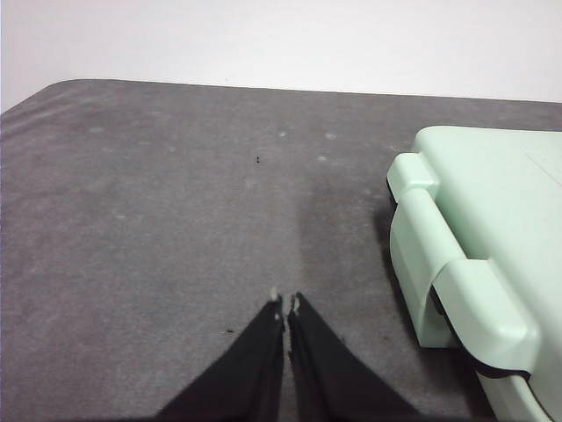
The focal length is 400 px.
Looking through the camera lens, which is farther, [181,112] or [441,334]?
[181,112]

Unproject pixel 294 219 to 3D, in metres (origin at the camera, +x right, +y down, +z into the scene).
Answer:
(0.006, 0.007, 0.362)

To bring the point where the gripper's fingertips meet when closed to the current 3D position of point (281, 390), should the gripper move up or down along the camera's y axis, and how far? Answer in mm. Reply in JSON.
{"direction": "down", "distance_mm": 73}

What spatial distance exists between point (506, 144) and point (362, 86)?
416 mm

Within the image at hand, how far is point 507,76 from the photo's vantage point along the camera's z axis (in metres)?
0.69

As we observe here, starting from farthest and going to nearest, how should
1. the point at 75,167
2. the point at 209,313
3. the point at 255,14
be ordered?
the point at 255,14
the point at 75,167
the point at 209,313

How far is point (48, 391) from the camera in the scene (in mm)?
216

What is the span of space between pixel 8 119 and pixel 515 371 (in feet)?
1.97

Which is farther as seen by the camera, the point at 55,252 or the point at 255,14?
the point at 255,14

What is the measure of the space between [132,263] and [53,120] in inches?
12.85

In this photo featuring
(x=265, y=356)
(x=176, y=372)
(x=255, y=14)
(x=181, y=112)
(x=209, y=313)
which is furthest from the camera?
(x=255, y=14)

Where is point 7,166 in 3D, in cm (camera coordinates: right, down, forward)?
(-28.8, -4.6, 41.2)

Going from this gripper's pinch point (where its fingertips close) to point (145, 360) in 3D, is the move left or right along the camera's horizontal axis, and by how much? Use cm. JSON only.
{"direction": "left", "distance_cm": 8.3}

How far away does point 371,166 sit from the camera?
1.499ft

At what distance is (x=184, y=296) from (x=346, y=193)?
0.20m

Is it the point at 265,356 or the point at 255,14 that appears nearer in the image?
the point at 265,356

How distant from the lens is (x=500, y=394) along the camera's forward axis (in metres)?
0.20

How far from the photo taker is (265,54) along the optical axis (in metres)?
0.66

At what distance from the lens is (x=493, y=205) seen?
23.2 cm

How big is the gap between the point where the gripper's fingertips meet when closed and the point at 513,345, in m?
0.10

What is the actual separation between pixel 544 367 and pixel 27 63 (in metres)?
0.78

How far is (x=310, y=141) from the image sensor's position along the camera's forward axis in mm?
507

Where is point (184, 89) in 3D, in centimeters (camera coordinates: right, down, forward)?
(-16.8, -20.0, 65.4)

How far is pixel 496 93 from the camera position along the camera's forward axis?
2.298ft

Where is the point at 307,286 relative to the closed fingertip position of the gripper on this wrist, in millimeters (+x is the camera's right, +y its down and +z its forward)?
(15, 28, 160)

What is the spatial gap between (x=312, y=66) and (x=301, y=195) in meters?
0.35

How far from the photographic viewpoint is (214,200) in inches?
14.96
